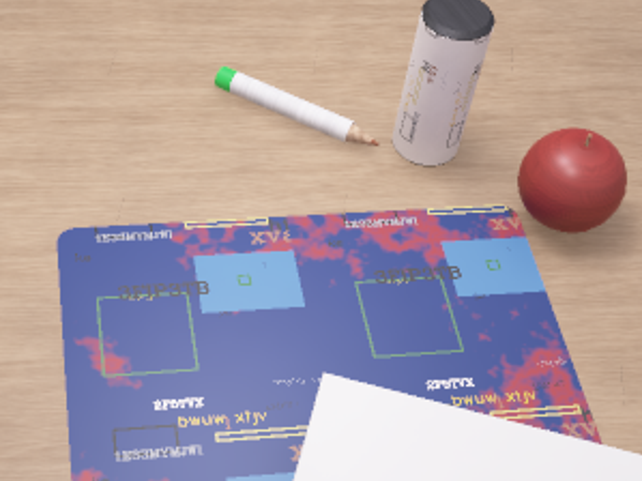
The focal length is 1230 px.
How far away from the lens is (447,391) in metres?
0.84

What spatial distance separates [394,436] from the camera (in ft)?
2.46

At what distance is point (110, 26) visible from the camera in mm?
1056

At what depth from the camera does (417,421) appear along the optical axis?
761 mm

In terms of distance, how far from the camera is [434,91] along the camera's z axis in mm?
926

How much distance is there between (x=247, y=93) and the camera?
1.00 m

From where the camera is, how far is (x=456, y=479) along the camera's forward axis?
2.415 ft
